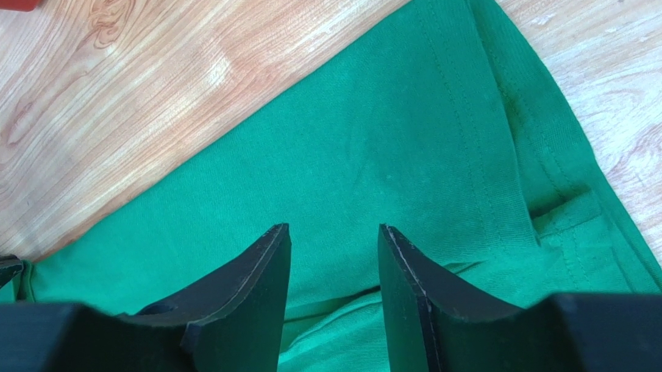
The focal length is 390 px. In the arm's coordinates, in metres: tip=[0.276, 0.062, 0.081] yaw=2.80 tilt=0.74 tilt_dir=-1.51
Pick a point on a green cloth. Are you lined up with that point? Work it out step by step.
Green cloth: pixel (379, 155)
Going straight down, the gripper lands at: (377, 196)
Offset right in the image ≈ 0.001 m
Offset up in the image ≈ 0.023 m
Image right, in the arm's axes = (cos(yaw), sin(yaw)) = (cos(2.80), sin(2.80)) = (-0.942, 0.335)
Image up, in the arm's axes = (-sin(yaw), cos(yaw)) = (-0.335, -0.942)
Move = offset right × image right + offset up × image up = 0.001 × (-0.942, 0.335) + 0.023 × (-0.335, -0.942) = (-0.009, -0.021) m
Goal = tip + move = (0.276, 0.062) + (-0.009, -0.021) = (0.267, 0.041) m
Length of the move = √((-0.009)² + (-0.021)²) = 0.023 m
Lined up (within 0.02 m)? 0.023 ≥ 0.02, so no
